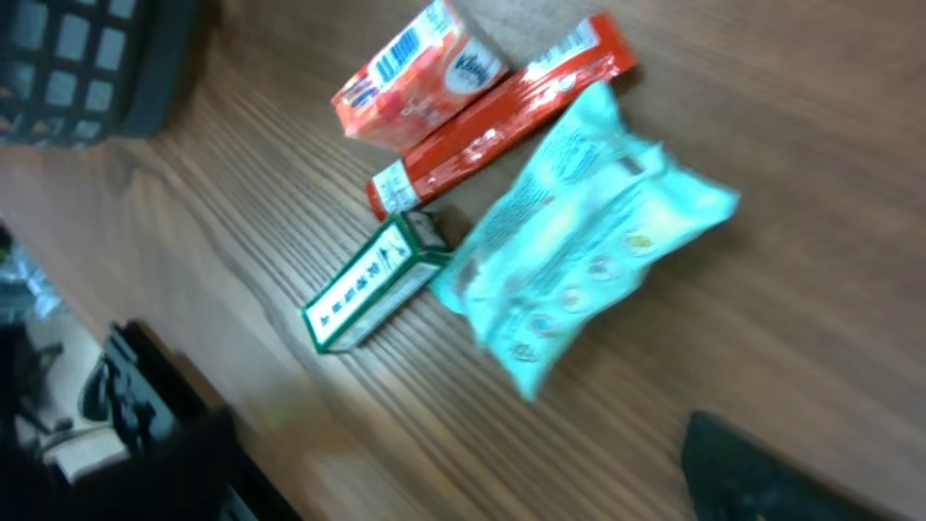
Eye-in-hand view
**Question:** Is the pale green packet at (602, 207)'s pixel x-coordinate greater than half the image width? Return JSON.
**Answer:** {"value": "yes"}

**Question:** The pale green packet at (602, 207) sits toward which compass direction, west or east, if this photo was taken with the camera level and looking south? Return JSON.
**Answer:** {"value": "west"}

